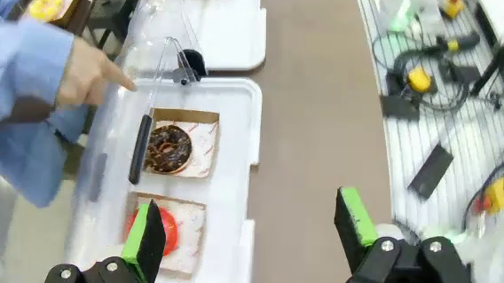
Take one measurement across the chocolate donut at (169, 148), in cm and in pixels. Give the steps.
True span: about 9.2 cm
Edges: (164, 172), (174, 125)
Span in pixels = sqrt((174 - 164)^2 + (172 - 125)^2) = 48 px
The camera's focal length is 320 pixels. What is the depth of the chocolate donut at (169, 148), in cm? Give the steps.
Depth = focal length * true span / span in pixels = 320 * 9.2 / 48 = 61.3 cm
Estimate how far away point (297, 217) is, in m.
0.515
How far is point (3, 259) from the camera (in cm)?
139.0
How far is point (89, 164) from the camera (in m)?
0.580
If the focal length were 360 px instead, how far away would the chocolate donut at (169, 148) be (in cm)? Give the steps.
Depth = focal length * true span / span in pixels = 360 * 9.2 / 48 = 69.0 cm
